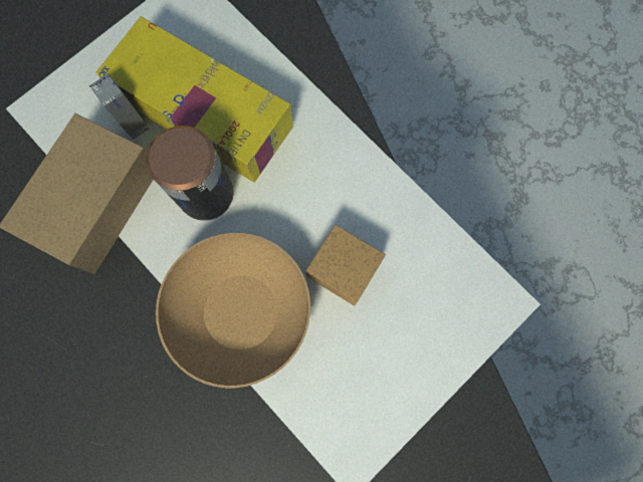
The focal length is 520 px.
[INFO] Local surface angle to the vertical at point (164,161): 90 deg
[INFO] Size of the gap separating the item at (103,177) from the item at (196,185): 3.1 centimetres
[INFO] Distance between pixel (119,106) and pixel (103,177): 7.8 centimetres
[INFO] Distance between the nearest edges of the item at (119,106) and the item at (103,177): 1.5 centimetres
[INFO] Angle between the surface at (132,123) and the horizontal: 90 deg
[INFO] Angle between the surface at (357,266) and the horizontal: 0 deg
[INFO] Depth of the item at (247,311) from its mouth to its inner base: 5.1 centimetres
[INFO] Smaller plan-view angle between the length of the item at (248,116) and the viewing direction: 59 deg
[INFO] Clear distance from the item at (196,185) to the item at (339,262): 12.0 centimetres
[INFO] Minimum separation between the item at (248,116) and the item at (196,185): 0.9 centimetres
